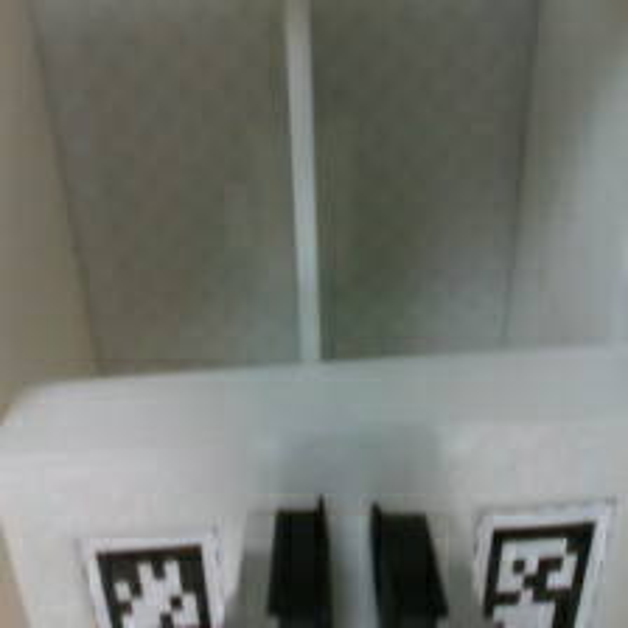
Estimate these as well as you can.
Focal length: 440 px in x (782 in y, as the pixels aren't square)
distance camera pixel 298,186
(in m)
0.122 m

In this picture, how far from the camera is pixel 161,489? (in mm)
69 mm

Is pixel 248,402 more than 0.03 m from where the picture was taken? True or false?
true

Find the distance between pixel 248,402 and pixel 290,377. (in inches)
0.3 in

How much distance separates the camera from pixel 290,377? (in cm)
7.3 cm

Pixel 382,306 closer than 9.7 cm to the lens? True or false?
false

